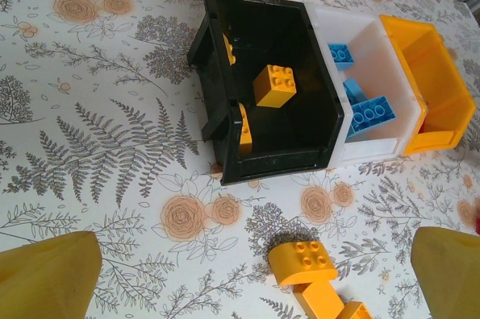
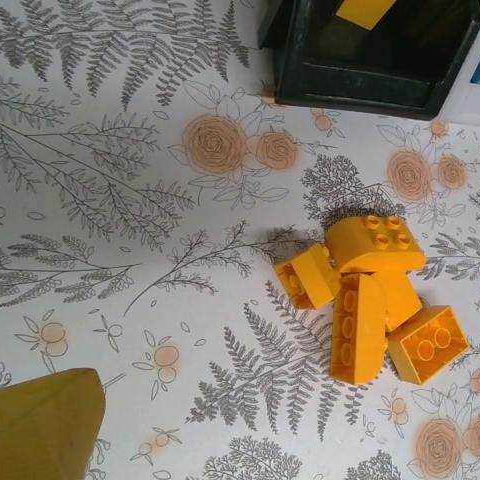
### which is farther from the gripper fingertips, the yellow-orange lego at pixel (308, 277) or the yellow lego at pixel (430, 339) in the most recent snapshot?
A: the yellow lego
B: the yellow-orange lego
A: the yellow lego

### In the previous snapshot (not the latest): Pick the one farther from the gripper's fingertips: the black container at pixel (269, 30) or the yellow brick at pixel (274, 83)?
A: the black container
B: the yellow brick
A: the black container

